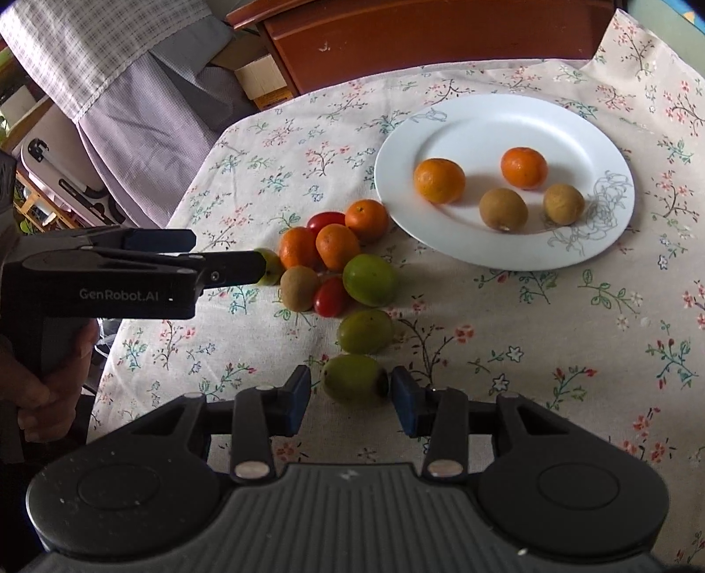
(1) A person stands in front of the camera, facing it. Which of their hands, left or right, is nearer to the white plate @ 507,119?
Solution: Left.
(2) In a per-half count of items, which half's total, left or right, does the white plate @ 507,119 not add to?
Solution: Left.
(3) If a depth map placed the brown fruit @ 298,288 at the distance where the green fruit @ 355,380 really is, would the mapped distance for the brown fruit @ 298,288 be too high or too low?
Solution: Too low.
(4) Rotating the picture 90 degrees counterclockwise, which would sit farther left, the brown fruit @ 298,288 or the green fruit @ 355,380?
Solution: The brown fruit.
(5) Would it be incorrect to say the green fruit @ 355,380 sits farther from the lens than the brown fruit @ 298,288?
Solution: Yes.
